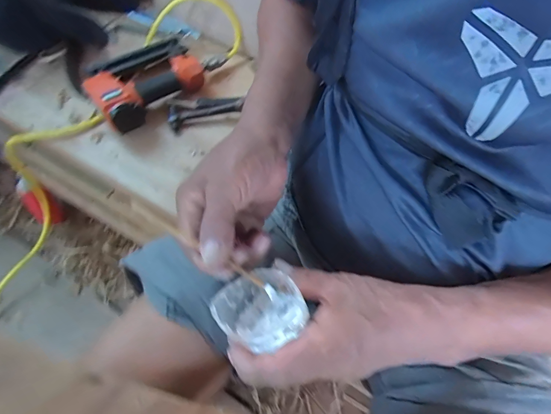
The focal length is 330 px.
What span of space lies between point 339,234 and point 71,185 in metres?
0.61

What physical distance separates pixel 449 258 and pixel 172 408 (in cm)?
22.9

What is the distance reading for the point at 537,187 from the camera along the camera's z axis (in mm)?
189

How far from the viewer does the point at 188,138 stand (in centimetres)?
58.6

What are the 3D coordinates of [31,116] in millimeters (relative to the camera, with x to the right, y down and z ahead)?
(-428, -158, 586)

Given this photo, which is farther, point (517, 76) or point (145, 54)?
point (145, 54)

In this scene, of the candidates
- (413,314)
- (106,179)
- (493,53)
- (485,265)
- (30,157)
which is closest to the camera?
(493,53)

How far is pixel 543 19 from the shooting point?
144 mm

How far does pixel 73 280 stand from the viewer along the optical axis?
755 millimetres

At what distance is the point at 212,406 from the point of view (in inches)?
9.80

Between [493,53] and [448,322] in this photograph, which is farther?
[448,322]

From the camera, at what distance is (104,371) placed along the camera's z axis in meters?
0.25

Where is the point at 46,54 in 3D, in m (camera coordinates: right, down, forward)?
(-0.422, -0.280, 0.618)

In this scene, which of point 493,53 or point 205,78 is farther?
point 205,78

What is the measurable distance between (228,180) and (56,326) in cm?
72.5

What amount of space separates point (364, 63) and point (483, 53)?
7.3 centimetres

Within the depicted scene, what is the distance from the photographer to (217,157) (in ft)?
0.82

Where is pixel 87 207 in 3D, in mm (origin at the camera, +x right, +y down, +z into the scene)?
(-407, 0, 726)

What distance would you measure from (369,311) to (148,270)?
0.680 ft

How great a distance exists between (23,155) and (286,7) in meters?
0.62

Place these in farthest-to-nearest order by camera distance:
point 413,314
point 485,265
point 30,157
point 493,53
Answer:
point 30,157
point 485,265
point 413,314
point 493,53

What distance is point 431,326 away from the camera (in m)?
0.22

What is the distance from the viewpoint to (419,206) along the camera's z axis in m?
0.24
